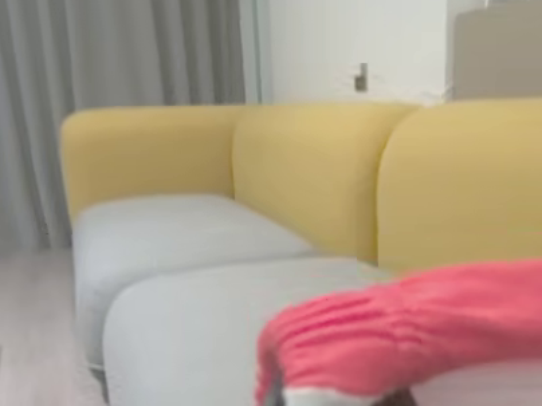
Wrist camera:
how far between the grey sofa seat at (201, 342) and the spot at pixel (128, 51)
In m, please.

2.60 metres

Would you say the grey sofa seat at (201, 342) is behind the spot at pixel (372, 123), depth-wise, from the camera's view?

Nope

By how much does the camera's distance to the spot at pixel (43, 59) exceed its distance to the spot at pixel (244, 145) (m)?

0.78 metres

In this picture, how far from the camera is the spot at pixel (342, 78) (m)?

2.35 metres

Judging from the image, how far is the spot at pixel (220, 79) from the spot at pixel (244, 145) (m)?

1.13 metres

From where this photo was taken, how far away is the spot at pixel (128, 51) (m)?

3.31 metres

